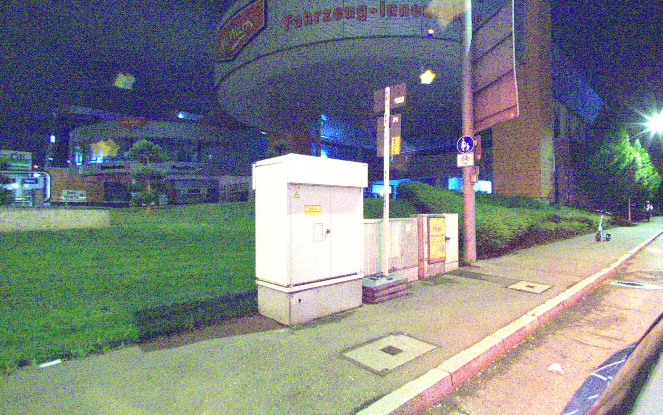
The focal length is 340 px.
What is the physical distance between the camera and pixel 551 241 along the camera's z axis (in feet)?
42.1

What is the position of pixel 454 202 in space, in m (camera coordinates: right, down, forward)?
(4.40, -0.04, 11.81)

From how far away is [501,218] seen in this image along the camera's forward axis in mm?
10494

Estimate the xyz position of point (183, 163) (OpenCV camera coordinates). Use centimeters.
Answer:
(-2030, -551, 4836)

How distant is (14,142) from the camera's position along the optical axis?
4722 cm

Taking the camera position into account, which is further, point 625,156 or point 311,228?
point 625,156

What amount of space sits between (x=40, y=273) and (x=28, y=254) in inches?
27.7

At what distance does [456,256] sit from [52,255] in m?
7.22

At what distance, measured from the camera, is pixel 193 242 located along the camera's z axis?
6.83 m

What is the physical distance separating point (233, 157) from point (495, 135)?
48.1 metres

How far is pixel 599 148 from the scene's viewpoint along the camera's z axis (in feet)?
94.2

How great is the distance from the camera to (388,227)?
18.0 ft

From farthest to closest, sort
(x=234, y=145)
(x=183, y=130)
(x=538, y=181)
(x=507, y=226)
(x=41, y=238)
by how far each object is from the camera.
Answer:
(x=234, y=145) → (x=183, y=130) → (x=538, y=181) → (x=507, y=226) → (x=41, y=238)

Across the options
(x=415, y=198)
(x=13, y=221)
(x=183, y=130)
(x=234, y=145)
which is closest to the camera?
(x=13, y=221)

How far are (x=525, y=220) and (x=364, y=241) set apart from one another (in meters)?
9.07

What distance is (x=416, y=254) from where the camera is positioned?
629cm

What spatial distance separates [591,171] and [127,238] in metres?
35.9

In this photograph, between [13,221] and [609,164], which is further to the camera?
[609,164]

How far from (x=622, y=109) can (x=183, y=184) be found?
210ft

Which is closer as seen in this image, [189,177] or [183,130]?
[183,130]

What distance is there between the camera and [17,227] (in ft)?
20.2

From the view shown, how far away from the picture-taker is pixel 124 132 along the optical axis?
47.5 m

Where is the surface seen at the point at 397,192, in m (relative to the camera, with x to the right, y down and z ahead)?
(3.87, -0.57, 18.81)
